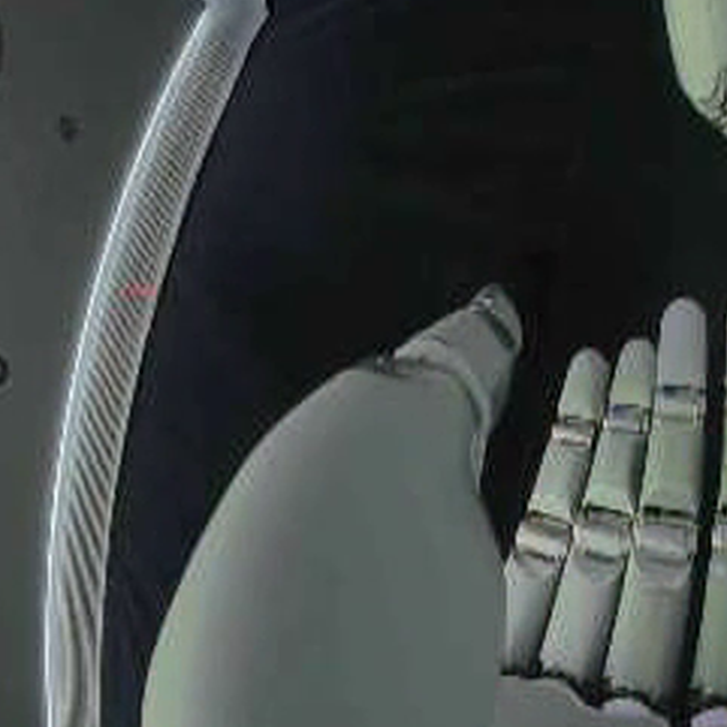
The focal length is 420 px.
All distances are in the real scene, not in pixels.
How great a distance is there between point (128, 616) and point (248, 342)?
715 mm

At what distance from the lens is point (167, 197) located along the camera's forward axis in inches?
51.36

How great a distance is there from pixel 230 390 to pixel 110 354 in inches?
23.71

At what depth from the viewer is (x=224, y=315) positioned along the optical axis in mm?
969

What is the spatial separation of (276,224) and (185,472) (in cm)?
49.7

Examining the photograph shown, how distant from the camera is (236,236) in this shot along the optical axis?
3.418ft

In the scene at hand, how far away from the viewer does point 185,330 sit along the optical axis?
107.5cm

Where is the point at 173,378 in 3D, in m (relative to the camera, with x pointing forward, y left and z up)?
(1.051, 0.506, -0.021)

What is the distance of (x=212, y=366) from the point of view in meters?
0.943

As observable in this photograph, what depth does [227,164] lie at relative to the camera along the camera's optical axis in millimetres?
1222

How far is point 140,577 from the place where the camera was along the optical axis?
95.9 cm

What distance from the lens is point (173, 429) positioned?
994 millimetres

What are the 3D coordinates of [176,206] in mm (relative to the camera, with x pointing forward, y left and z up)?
(1320, 639, 429)

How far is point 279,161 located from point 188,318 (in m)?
0.401

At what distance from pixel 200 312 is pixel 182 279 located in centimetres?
19.5

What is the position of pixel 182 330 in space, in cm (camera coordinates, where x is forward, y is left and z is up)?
(108.5, 49.4, 8.1)

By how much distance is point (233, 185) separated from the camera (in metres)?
1.148

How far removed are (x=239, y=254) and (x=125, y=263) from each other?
20.09 inches
